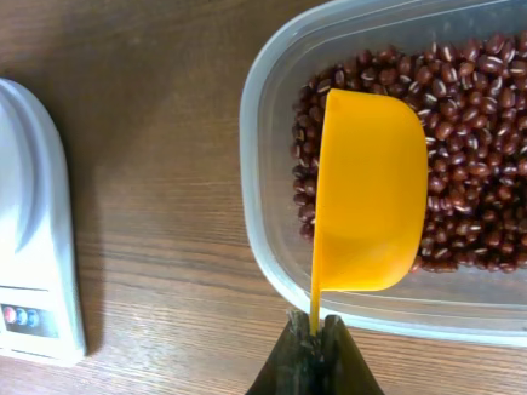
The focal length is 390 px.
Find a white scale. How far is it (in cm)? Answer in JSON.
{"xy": [7, 280], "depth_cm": 30.1}
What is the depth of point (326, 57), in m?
0.158
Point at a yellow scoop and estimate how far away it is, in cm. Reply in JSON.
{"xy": [371, 184], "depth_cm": 10.6}
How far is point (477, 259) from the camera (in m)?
0.164
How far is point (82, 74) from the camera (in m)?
0.294
